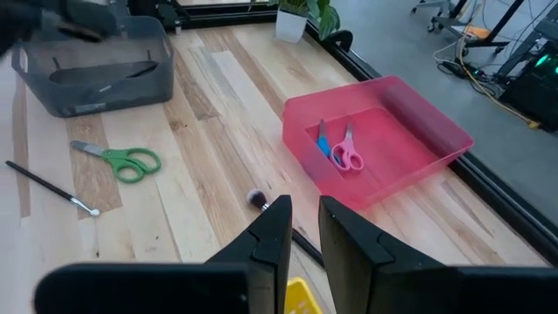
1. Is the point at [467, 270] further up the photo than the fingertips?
nope
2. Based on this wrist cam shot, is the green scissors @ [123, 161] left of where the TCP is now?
yep
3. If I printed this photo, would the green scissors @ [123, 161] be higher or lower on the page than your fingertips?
higher
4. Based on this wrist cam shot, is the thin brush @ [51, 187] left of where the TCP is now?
yep
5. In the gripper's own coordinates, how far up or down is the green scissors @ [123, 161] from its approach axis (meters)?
down: 0.081 meters
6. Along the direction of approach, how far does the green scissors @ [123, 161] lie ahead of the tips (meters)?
0.256 meters
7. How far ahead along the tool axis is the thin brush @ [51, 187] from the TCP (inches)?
8.2 inches
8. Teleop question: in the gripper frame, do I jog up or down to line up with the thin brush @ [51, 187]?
down
